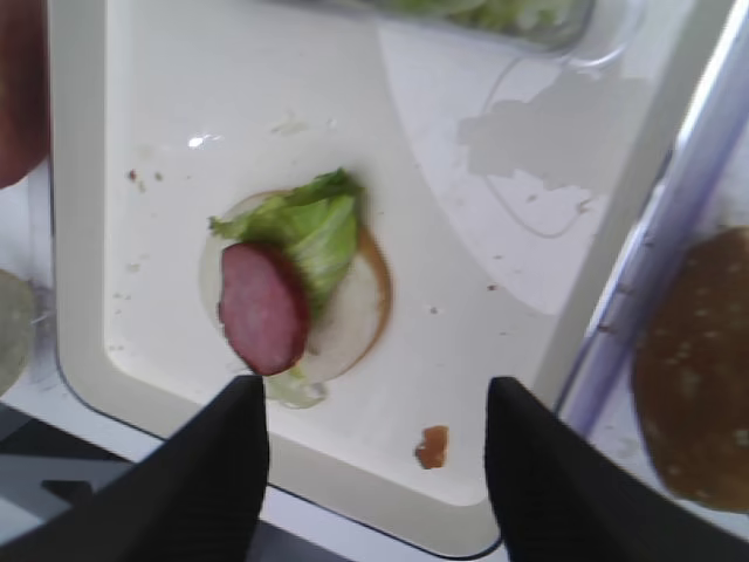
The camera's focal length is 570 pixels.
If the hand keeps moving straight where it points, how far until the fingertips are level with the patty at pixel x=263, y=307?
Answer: 0.116 meters
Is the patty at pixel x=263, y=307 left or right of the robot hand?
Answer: left
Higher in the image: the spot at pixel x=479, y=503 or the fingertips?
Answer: the fingertips
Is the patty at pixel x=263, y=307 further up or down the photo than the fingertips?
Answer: up
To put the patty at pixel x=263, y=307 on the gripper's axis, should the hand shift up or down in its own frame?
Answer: down
